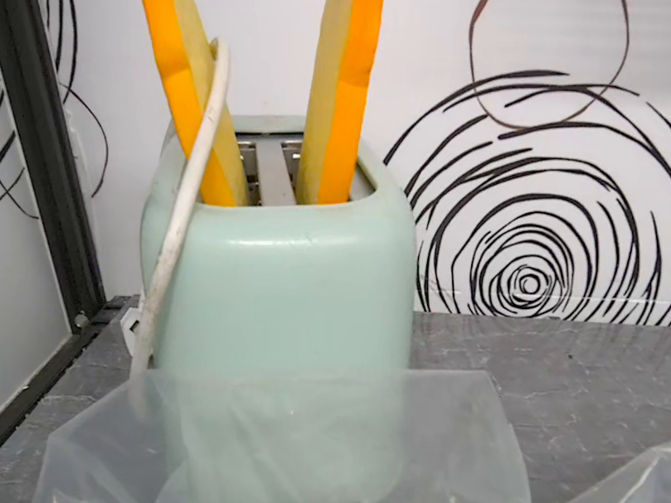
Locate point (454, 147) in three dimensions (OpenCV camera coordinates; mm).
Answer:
(103, -79, 500)

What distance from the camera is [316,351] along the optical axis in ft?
0.781

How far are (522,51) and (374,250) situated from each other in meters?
0.306

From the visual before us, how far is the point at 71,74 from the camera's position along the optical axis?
50.4cm

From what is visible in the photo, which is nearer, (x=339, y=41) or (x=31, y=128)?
(x=339, y=41)

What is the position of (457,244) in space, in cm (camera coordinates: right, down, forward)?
(11.4, -0.2, 52.7)

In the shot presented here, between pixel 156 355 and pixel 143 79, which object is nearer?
pixel 156 355

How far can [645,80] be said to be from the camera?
1.542 ft

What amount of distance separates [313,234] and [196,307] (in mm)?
55

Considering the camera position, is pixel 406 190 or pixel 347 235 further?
pixel 406 190

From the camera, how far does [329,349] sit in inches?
9.41

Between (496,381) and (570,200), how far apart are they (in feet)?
0.601

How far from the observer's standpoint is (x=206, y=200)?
0.837 feet

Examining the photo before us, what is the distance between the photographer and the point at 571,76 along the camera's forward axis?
47.3cm

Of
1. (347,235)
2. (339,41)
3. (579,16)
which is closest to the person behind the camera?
(347,235)

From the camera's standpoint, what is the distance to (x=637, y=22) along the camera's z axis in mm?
457

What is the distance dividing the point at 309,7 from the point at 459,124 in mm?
149

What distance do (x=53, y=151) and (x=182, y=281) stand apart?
13.42 inches

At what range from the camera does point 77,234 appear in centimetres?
52.5

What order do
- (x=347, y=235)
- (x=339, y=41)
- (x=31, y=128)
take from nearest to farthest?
(x=347, y=235), (x=339, y=41), (x=31, y=128)

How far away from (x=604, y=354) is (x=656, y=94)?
199 mm

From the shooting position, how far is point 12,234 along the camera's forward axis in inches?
18.83

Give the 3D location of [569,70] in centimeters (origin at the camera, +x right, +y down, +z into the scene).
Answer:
(18.6, -13.0, 47.2)
